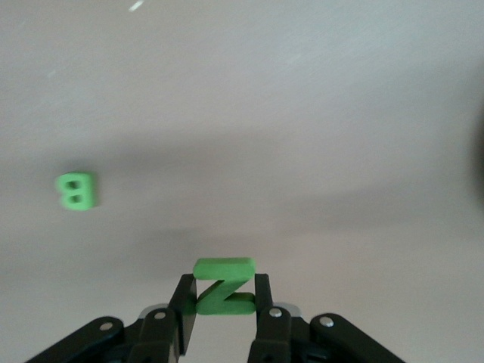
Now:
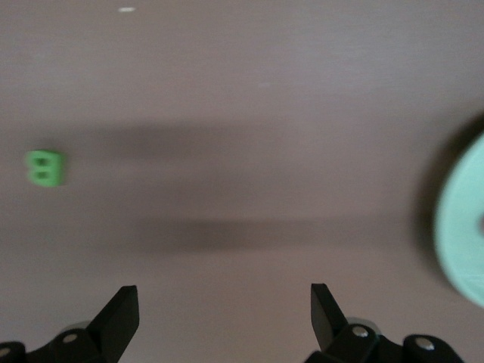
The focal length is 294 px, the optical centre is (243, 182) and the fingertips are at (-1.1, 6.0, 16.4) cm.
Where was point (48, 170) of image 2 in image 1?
[80, 192]
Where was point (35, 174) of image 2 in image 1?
[69, 198]
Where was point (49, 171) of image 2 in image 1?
[81, 193]
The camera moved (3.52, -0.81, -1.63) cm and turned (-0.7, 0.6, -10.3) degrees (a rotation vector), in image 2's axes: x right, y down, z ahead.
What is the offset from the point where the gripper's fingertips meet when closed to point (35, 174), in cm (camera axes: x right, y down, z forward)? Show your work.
In image 1: (69, 198)
Lens distortion: small
Corrected for the turn = (69, 198) rotated by (0.7, -0.6, 10.3) degrees = (65, 163)
Shift in x = 65 − 35 = 30 px
Pixels from centre = 65 − 243 = -178 px
Depth = (focal length × move right − pixels from centre × move ahead) / shift = (294 × 3.52 − (-178) × (-1.63)) / 30 = (1034.88 − 290.14) / 30 = 744.74 / 30 = 24.8 cm
Right of the camera ≈ -17.8 cm
Down from the camera ≈ -0.7 cm
From the fingertips = (right, down, depth) − fingertips = (-17.8, -0.7, 24.8) − (-1.1, 6.0, 16.4) = (-16.7, -6.7, 8.4) cm
If I closed now, would that point be between the fingertips? no
